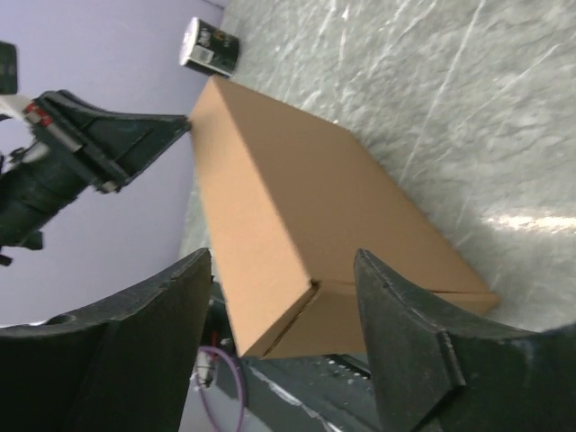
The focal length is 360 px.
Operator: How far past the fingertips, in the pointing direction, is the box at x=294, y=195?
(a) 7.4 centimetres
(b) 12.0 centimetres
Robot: a
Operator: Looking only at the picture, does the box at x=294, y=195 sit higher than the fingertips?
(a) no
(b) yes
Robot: b
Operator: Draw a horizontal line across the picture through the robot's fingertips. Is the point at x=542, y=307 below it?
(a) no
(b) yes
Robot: b
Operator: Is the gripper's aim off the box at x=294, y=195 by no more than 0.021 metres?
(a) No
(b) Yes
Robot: a
